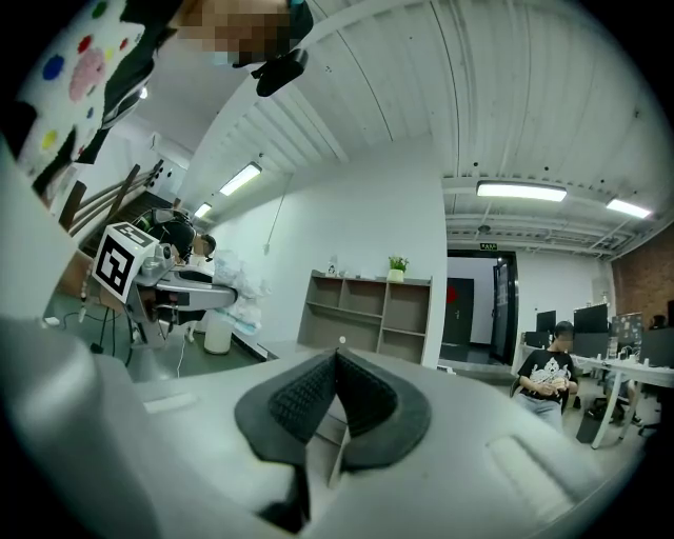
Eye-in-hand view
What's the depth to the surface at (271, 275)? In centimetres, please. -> It's about 174.9 centimetres away.
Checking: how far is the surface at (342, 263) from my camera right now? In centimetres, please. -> The camera is 130.1 centimetres from the surface at (342, 263).
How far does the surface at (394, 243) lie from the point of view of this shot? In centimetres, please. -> 112.9 centimetres or so.
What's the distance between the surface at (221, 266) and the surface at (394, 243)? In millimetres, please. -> They're about 1120 millimetres apart.
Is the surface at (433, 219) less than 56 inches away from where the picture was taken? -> Yes.
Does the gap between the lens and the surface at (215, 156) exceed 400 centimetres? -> No.
